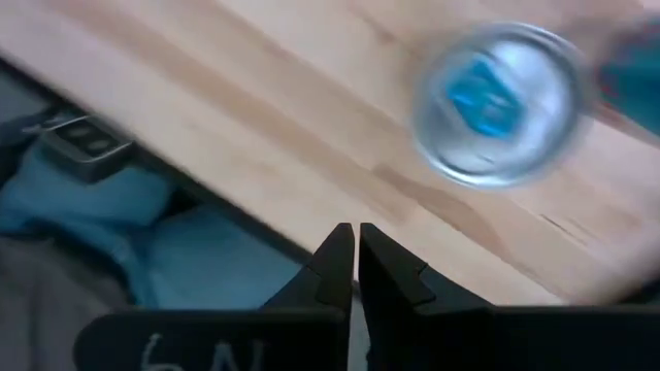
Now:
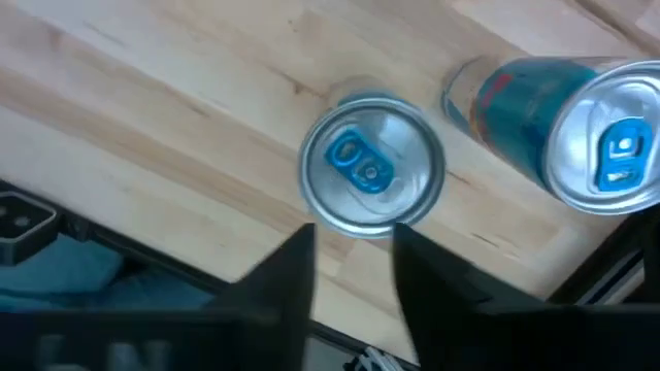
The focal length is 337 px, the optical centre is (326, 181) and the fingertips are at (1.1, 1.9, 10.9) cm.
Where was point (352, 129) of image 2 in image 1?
[484, 61]
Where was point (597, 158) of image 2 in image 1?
out of view
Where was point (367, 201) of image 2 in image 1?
[478, 144]
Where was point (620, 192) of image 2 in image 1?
out of view
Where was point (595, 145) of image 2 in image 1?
out of view
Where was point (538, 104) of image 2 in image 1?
out of view
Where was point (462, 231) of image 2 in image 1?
[531, 211]
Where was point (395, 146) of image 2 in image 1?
[528, 87]
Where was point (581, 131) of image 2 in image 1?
out of view
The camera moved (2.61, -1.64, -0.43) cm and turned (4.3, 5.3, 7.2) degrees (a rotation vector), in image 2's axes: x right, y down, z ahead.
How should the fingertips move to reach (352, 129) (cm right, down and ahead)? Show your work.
In image 1: (484, 61)
Lens distortion: small
Without the rotation = (484, 61) rotated by (-4.3, -5.3, -7.2) degrees = (431, 77)
Shift in x = 431 - 352 = 79 px
Pixels from centre = 431 - 326 = 105 px
Depth = (focal length × move right - pixels from centre × move ahead) / shift = (337 × 2.61 - 105 × (-0.43)) / 79 = (879.57 - (-45.15)) / 79 = 924.72 / 79 = 11.7 cm
Right of the camera = (x - centre x) × depth / focal length = (352 - 326) × 11.7 / 337 = 0.9 cm
Down from the camera = (y - centre y) × depth / focal length = (129 - 181) × 11.7 / 337 = -1.8 cm
From the fingertips = (right, down, depth) - fingertips = (0.9, -1.8, 11.7) - (1.1, 1.9, 10.9) = (-0.2, -3.7, 0.8) cm
Between the fingers? no
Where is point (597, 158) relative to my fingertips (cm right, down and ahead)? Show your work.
In image 1: out of view, so can't triangulate
Depth ≈ 11.1 cm
Right of the camera ≈ 9.1 cm
Down from the camera ≈ -0.8 cm
From the fingertips = (right, down, depth) - fingertips = (9.1, -0.8, 11.1) - (1.1, 1.9, 10.9) = (8.0, -2.7, 0.2) cm
Between the fingers? no
